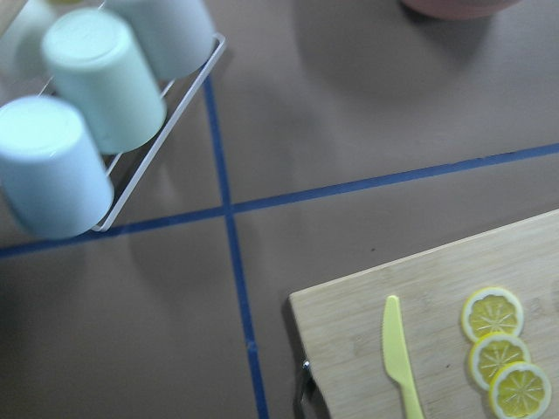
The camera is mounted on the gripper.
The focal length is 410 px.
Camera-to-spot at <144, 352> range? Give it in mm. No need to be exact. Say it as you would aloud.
Three hundred ninety-one millimetres
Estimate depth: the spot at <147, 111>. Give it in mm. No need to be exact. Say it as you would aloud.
Three hundred six millimetres
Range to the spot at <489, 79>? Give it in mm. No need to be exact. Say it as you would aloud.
Four hundred twenty-nine millimetres
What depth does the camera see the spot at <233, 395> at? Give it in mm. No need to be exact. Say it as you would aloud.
Three hundred eighty-seven millimetres
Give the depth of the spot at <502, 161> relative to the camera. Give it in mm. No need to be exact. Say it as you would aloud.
Four hundred twenty millimetres
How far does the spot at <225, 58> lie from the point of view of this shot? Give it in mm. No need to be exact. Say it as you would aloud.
Four hundred twenty-seven millimetres
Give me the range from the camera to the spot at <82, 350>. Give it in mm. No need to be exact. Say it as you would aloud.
Three hundred eighty-nine millimetres
